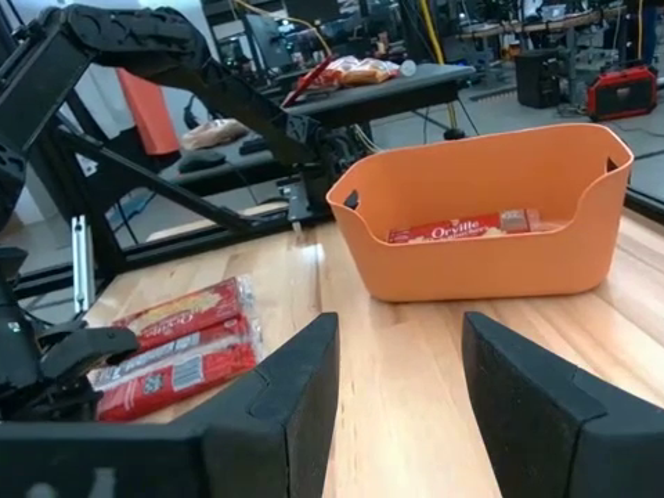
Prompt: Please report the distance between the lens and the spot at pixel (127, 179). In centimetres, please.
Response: roughly 71.4 centimetres

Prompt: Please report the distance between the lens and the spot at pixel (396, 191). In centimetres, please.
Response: roughly 56.8 centimetres

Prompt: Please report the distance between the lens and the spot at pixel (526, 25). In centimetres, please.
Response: roughly 411.1 centimetres

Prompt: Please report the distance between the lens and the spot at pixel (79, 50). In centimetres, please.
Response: roughly 41.0 centimetres

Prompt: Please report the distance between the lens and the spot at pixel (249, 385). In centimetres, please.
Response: roughly 6.9 centimetres

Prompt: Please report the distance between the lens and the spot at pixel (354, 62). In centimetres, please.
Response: roughly 118.8 centimetres

